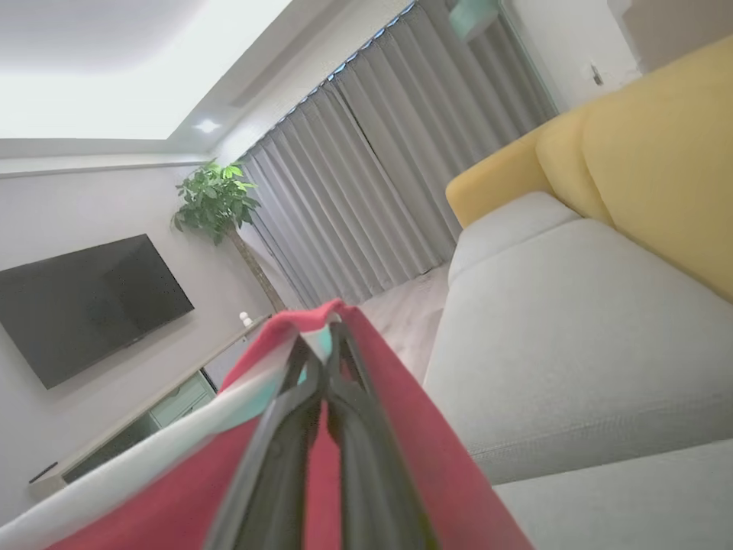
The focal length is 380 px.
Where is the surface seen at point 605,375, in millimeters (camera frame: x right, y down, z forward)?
(353, 150, 585)

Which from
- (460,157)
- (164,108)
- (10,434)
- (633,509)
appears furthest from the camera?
(460,157)

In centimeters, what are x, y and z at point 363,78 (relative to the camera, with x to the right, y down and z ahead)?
(-3.6, -178.1, 356.4)

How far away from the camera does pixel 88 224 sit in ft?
8.296

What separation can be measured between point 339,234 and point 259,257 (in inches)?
35.79

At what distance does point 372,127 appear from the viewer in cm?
367.9

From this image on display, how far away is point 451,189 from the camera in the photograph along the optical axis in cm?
287.3

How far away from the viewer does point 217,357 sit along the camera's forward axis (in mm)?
2616

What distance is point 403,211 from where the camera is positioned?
3.839 metres

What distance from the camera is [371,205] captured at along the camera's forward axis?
12.816 feet

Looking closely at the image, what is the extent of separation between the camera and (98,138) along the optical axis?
271.0 cm

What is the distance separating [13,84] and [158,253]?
1.352 meters

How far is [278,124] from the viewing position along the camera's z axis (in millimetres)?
3831

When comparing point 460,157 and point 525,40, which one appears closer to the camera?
point 525,40

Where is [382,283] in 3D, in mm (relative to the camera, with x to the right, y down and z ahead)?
(161, 91, 4134)

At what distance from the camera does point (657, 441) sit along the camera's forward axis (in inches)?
19.62

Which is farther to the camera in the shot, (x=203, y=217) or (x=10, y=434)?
(x=203, y=217)

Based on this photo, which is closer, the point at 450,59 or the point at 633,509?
the point at 633,509

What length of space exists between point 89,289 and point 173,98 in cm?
169.2

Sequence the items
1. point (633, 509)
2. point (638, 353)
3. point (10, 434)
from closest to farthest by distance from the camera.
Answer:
point (633, 509) < point (638, 353) < point (10, 434)

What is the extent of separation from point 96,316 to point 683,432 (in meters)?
2.717

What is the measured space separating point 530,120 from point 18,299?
392.3cm

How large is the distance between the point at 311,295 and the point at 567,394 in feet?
12.824
